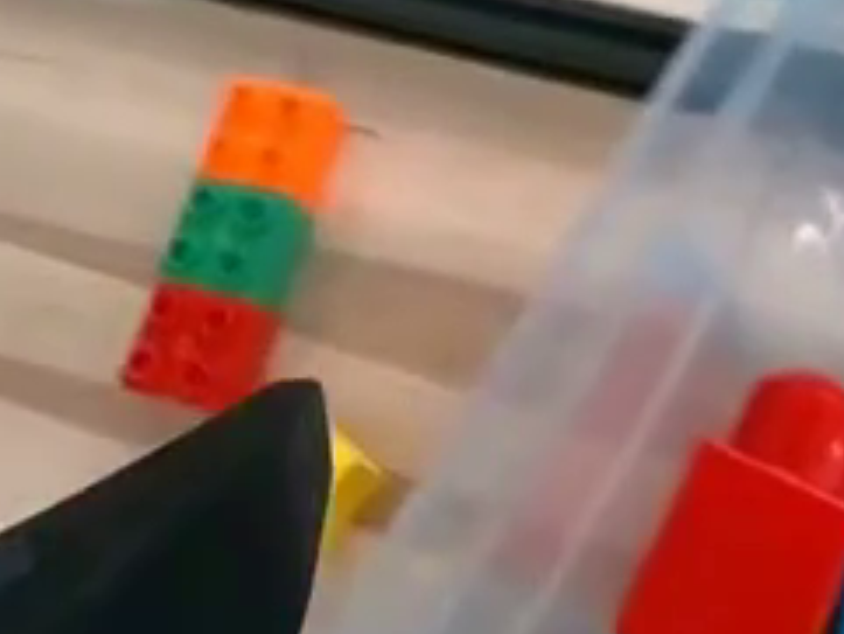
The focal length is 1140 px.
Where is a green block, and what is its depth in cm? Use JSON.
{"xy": [236, 250], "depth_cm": 31.8}
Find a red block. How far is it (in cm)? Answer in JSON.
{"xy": [204, 338], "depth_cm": 31.0}
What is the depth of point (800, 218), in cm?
32.1
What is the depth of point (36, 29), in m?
0.380
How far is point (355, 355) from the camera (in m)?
0.324
